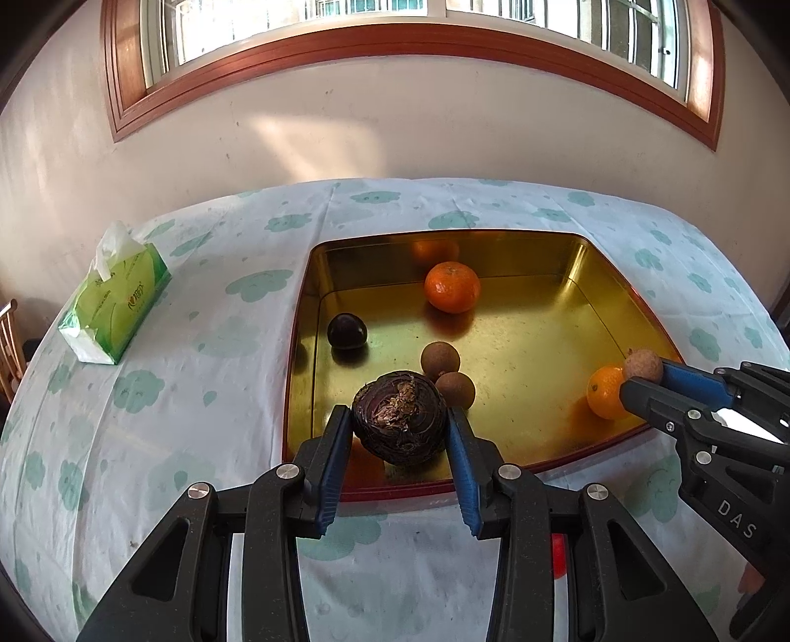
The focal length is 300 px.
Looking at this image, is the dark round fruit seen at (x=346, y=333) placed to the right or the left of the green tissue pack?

right

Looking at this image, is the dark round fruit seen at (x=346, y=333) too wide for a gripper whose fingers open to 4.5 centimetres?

no

